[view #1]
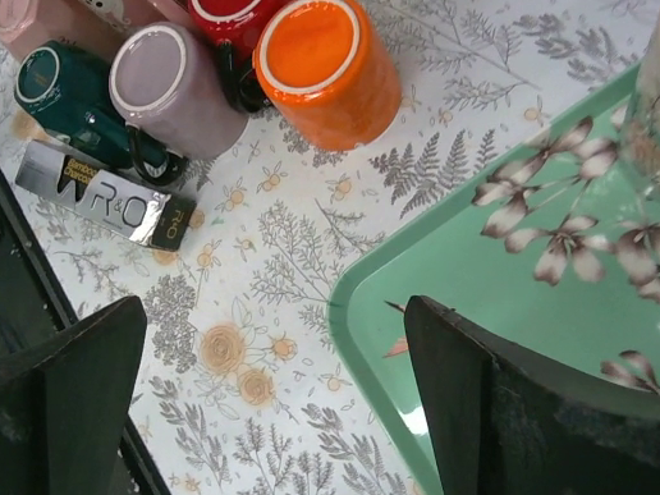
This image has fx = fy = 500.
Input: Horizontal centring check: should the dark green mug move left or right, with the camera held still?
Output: Right
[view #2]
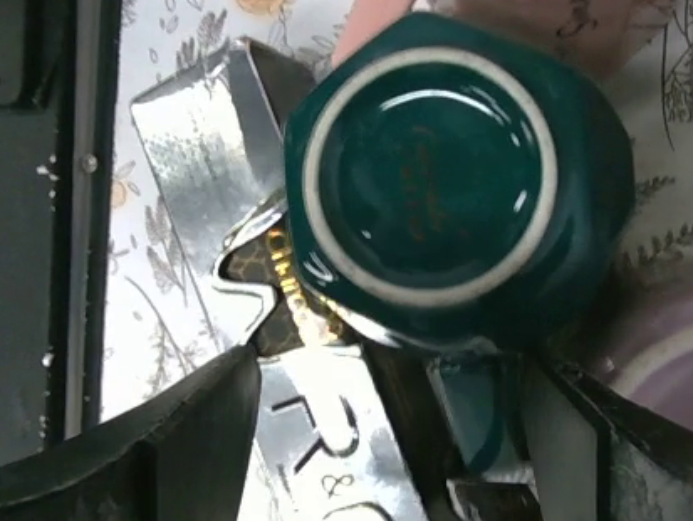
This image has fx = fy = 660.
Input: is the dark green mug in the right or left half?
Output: Right
